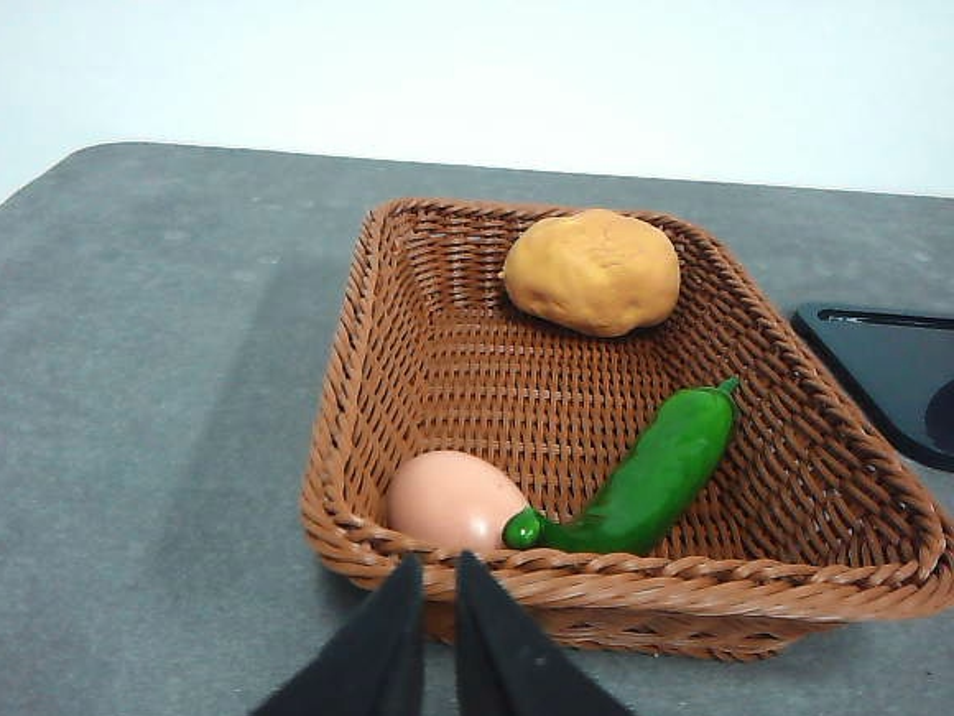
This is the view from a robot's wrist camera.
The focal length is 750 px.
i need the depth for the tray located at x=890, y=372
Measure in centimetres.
About 43cm from the camera.

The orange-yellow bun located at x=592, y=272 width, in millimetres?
That'd be about 65mm.

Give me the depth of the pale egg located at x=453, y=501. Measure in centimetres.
24cm from the camera.

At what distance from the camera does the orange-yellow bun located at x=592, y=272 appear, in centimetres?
It's about 38cm away.

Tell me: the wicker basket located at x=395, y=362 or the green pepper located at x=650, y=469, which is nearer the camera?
I'd say the green pepper.

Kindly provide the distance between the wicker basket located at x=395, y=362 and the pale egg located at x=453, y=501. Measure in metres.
Estimated: 0.11m.

